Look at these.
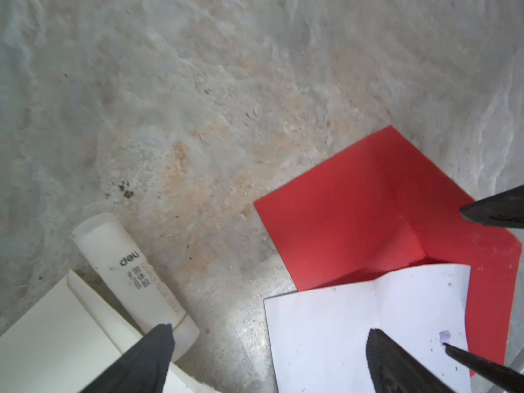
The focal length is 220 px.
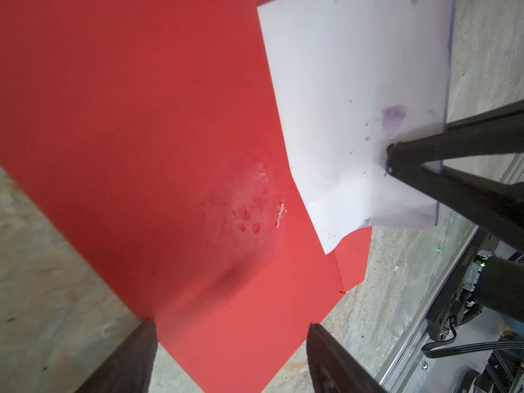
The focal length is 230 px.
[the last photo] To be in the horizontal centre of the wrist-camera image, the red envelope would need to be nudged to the right.
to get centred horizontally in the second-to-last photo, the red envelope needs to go left.
